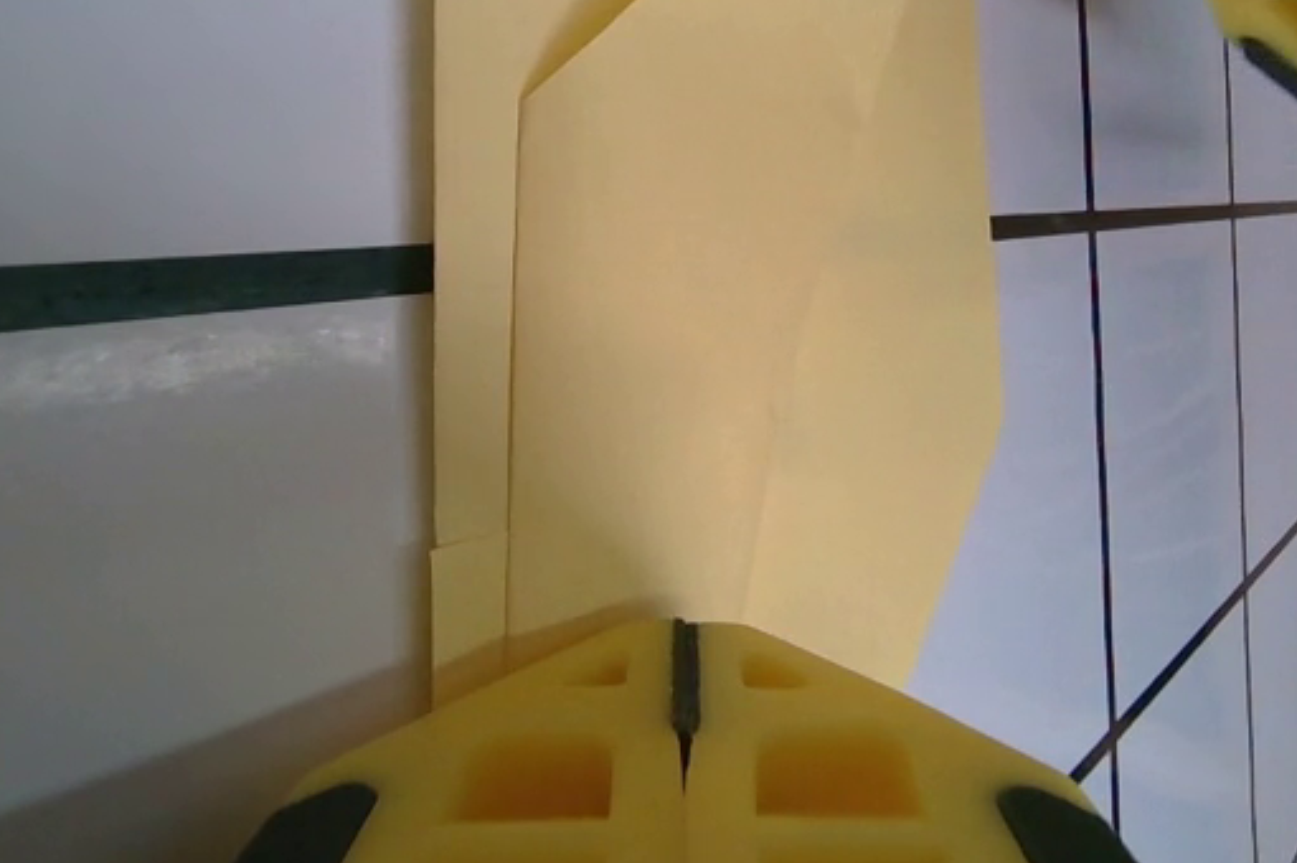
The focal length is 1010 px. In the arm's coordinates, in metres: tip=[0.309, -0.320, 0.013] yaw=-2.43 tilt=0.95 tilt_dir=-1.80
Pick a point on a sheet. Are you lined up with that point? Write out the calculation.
Sheet: pixel (701, 252)
Where the gripper would land if lowered vertically: (626, 656)
Gap right in the image ≈ 0.010 m
Gap up in the image ≈ 0.040 m
Image right, in the arm's axes = (cos(yaw), sin(yaw)) = (cos(-2.43), sin(-2.43)) = (-0.757, -0.653)
Image up, in the arm's axes = (-sin(yaw), cos(yaw)) = (0.653, -0.757)
Move = gap right × image right + gap up × image up = 0.010 × (-0.757, -0.653) + 0.040 × (0.653, -0.757) = (0.019, -0.037) m
Goal = tip + move = (0.309, -0.320) + (0.019, -0.037) = (0.328, -0.357) m
Distance to move = √(0.019² + (-0.037)²) = 0.042 m
Lined up (within 0.02 m)? 0.042 ≥ 0.02, so no
